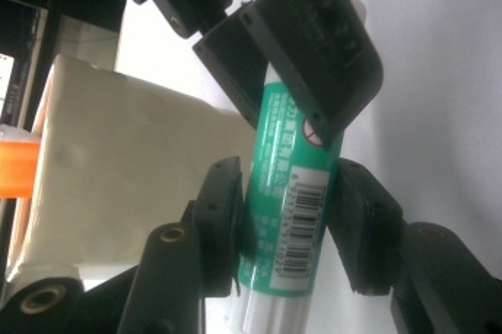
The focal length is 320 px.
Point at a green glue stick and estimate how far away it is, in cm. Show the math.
Location: (294, 162)
Edge pixels: (246, 200), (325, 214)
Size in pixels = sqrt((325 - 246)^2 + (214 - 200)^2) = 80 px
Physical size: about 2.0 cm
Depth = focal length * physical size / size in pixels = 320 * 2.0 / 80 = 8.0 cm
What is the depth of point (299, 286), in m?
0.077
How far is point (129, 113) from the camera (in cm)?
12.7
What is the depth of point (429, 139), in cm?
11.9
